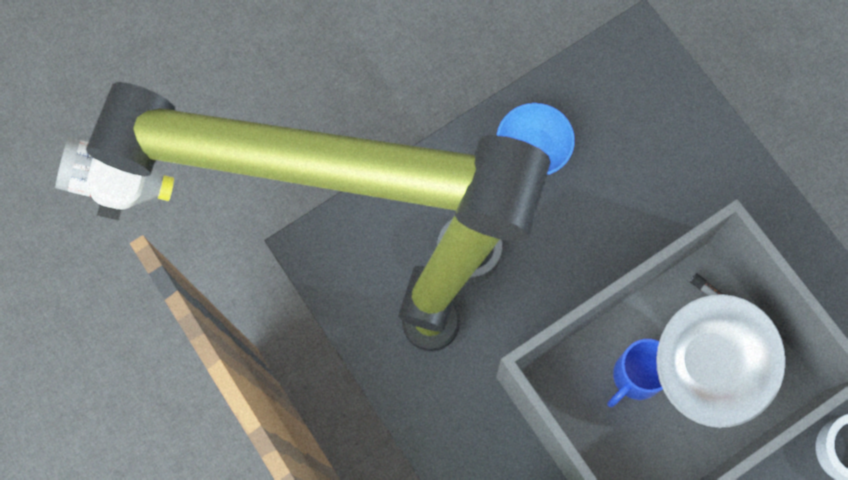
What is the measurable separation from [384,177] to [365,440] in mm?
1358

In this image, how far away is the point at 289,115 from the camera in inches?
95.85

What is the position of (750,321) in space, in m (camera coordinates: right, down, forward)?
(0.458, 0.114, 1.553)

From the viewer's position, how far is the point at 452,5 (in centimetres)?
249.5

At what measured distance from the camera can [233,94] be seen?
2.45 m

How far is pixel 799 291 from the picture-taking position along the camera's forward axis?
4.934 feet

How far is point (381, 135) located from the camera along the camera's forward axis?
2417 mm

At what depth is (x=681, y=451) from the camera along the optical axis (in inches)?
63.61

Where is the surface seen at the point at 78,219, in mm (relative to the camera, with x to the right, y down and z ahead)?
(-744, -44, 2384)

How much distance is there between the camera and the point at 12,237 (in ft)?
7.80

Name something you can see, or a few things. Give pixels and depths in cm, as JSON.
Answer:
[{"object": "bowl", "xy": [541, 131], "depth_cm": 175.0}]

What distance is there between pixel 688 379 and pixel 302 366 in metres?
0.96

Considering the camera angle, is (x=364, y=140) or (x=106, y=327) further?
(x=106, y=327)

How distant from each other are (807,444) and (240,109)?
4.589ft

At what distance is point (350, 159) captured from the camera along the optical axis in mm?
982

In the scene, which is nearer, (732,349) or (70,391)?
(732,349)

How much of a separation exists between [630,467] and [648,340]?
0.19 metres

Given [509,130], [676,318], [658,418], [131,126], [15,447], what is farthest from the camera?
[15,447]
